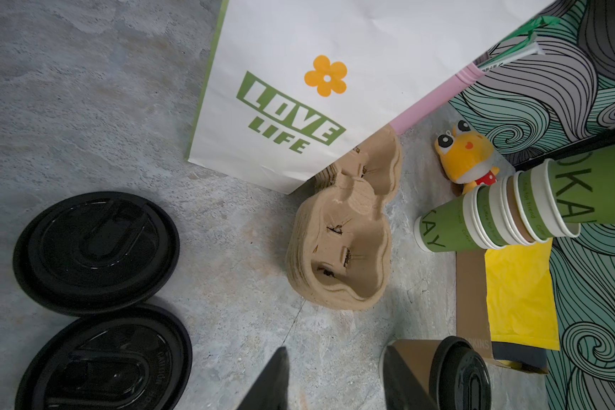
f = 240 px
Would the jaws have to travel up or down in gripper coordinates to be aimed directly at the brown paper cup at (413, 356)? down
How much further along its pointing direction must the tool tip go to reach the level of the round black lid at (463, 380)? 3.1 inches
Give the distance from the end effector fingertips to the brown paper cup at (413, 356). 8.5 inches
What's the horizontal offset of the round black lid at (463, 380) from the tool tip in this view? 5.0 inches to the right
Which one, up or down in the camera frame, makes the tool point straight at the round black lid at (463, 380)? down
